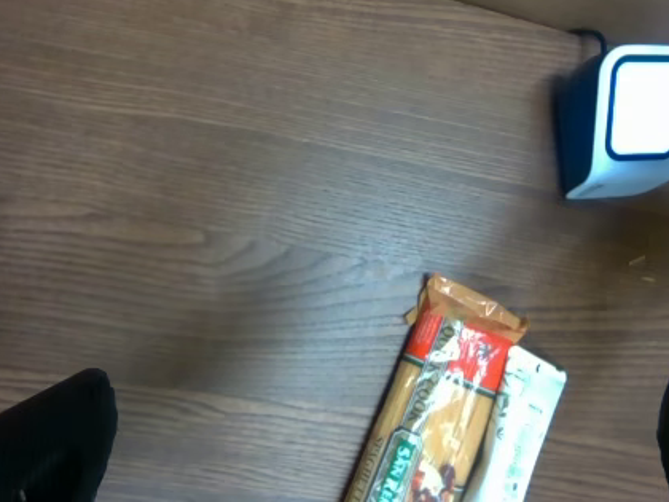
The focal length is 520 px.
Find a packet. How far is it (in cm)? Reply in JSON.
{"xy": [414, 467], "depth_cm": 39.6}
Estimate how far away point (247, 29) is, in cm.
44.6
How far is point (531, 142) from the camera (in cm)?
48.8
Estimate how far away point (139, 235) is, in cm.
40.7
